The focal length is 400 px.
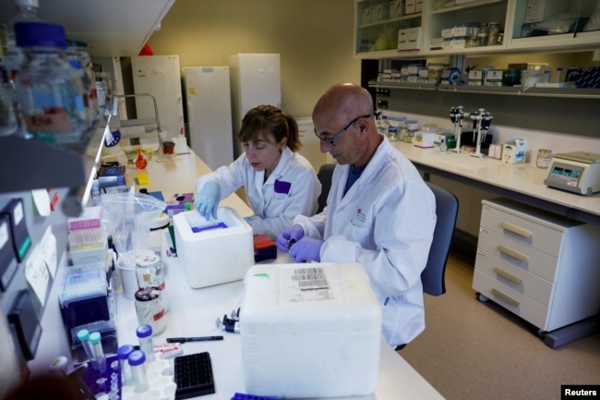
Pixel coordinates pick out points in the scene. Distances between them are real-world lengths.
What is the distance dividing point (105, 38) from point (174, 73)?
11.0ft

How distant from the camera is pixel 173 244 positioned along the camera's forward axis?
157 cm

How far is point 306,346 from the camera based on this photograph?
79 cm

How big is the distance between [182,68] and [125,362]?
4.87 meters

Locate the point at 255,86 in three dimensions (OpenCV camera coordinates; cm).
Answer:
(-56, -142, 505)

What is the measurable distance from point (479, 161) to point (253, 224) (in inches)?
76.5

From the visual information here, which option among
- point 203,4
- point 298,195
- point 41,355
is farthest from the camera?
point 203,4

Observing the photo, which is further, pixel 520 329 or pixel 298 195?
pixel 520 329

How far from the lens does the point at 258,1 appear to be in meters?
5.37

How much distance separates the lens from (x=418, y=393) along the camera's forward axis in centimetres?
87

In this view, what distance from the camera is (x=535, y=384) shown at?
1.94 meters

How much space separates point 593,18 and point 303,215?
1942 mm

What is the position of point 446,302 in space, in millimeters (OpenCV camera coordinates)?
(963, 674, 2646)

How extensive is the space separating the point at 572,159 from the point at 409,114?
2092mm

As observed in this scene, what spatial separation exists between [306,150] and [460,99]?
242 cm

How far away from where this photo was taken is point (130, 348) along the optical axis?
2.65ft

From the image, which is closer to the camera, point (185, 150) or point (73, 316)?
point (73, 316)

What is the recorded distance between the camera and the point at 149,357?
875 millimetres

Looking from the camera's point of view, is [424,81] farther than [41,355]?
Yes

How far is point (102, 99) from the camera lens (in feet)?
4.30

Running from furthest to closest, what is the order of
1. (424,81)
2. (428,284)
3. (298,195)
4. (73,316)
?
(424,81)
(298,195)
(428,284)
(73,316)

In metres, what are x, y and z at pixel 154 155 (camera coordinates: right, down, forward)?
(-1.25, -0.38, 3.47)

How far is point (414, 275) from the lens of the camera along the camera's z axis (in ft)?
4.04
